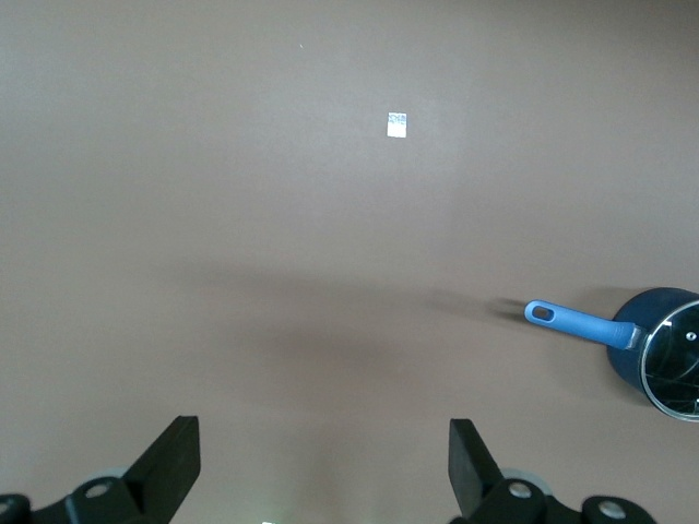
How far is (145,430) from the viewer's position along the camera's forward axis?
64.6 cm

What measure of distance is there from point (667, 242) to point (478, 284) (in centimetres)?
27.5

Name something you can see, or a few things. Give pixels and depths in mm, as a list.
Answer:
- small pale tag (398, 124): 565 mm
- pot (628, 355): 570 mm

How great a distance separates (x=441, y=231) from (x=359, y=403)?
11.17 inches

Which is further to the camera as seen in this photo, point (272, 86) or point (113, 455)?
point (113, 455)

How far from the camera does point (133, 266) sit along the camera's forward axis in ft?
1.965

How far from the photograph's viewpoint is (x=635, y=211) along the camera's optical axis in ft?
1.932

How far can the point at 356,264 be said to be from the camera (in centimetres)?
60.0

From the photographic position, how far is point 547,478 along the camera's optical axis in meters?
0.667

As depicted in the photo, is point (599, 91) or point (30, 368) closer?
point (599, 91)

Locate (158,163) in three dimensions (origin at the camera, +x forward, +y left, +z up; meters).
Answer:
(0.572, 0.264, 0.141)

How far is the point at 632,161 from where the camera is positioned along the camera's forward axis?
0.576 meters

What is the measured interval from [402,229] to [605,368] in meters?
0.376

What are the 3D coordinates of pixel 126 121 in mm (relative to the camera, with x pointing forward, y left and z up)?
(562, 303, 194)

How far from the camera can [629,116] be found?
565mm

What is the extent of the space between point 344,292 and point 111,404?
396 mm

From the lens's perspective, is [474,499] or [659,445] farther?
[659,445]

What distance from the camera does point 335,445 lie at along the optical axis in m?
0.653
